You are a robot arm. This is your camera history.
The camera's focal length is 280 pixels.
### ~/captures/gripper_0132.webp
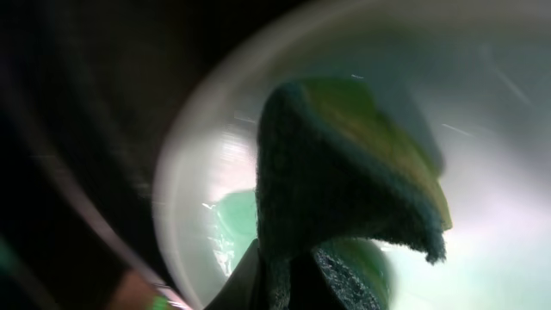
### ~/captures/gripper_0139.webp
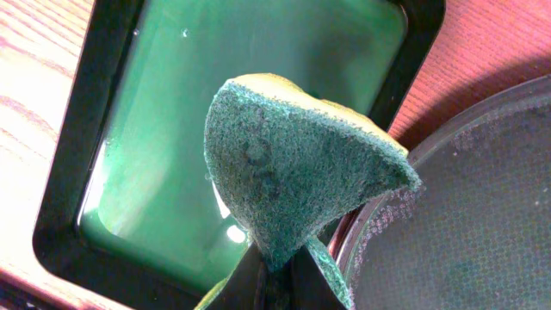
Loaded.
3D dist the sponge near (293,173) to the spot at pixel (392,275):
0.191m
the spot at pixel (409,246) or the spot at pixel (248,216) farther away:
the spot at pixel (409,246)
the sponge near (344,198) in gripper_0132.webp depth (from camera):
0.084m
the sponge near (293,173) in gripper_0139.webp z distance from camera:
0.076m
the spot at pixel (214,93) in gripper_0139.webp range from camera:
0.205m
